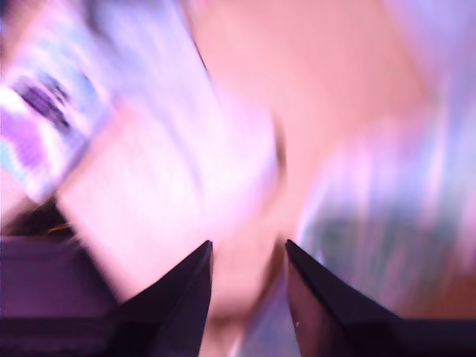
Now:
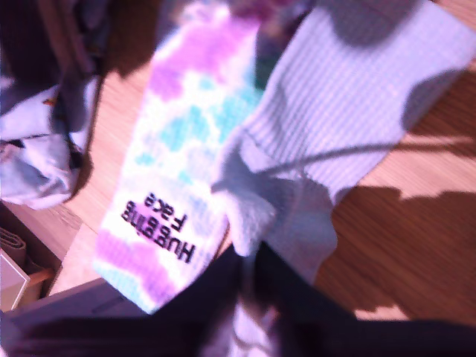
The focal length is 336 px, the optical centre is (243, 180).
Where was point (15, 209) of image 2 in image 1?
out of view
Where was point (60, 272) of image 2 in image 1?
out of view
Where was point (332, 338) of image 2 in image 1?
on the gripper
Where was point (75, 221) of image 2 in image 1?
out of view
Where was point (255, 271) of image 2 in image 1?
on the gripper
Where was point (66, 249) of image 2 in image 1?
out of view
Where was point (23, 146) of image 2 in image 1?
out of view
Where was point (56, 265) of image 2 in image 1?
out of view
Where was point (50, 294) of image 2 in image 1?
out of view
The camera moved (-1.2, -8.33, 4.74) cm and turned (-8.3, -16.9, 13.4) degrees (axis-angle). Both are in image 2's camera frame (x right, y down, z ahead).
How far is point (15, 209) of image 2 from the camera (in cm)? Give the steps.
Match in image 1: out of view, so can't triangulate
Estimated depth ≈ 136.5 cm
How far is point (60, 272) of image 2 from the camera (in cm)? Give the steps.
Match in image 1: out of view, so can't triangulate
Estimated depth ≈ 129.0 cm
